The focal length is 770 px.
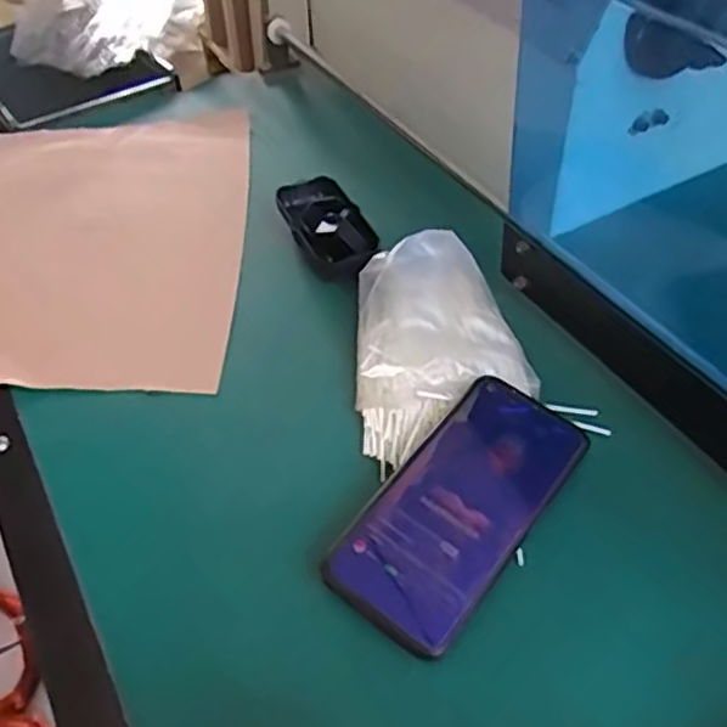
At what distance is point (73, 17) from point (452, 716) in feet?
7.728

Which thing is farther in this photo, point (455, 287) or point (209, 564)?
point (455, 287)

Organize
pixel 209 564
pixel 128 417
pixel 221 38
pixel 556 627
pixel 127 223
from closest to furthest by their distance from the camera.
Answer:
pixel 556 627 → pixel 209 564 → pixel 128 417 → pixel 127 223 → pixel 221 38

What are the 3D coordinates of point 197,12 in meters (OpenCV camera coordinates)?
(-0.559, -1.181, 2.597)

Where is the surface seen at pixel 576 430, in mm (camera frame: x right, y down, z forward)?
(125, 40, 453)

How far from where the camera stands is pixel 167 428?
490mm

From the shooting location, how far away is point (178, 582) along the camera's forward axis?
434 mm

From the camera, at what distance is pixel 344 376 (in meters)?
0.506

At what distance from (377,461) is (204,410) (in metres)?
0.121

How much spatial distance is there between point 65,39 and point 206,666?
2.232m

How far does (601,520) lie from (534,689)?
0.102m

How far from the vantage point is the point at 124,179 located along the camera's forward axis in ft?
2.280

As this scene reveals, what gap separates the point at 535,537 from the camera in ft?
1.386

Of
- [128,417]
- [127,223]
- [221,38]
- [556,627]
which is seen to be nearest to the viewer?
[556,627]

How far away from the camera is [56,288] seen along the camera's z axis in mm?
635

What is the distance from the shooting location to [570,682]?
1.229 feet

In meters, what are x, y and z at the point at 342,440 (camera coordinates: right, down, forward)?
(-0.013, 0.048, 0.476)

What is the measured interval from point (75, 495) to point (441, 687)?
0.780 ft

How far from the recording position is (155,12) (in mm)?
2297

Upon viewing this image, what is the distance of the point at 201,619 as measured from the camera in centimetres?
42.3

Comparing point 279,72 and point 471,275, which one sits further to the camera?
point 279,72

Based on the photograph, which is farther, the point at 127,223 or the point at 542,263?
the point at 127,223

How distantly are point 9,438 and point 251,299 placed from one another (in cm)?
18.8
